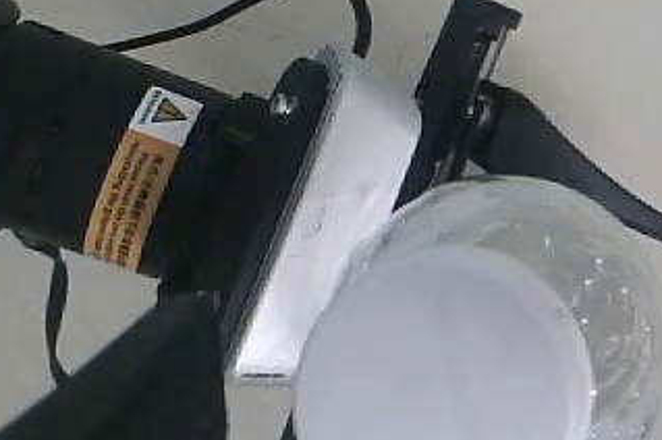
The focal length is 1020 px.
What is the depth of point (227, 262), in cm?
22.2
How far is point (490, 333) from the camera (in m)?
0.124
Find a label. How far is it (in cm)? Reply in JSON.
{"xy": [152, 144], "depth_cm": 26.8}
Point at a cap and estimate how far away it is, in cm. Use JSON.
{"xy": [443, 405], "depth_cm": 12.3}
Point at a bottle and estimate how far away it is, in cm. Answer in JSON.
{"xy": [480, 385], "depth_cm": 12.3}
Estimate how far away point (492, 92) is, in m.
0.294
